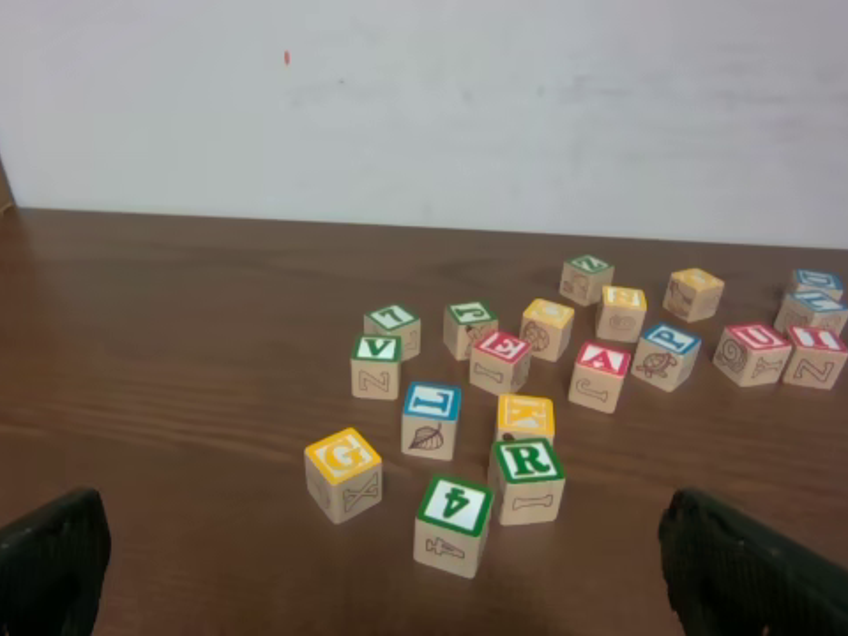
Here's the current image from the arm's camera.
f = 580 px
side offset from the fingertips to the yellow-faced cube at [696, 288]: 24.3 cm right
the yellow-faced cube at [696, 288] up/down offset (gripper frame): 10.0 cm down
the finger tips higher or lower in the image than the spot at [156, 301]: lower
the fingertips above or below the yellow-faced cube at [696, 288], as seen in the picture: below
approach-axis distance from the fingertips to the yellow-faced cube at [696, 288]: 33.3 cm
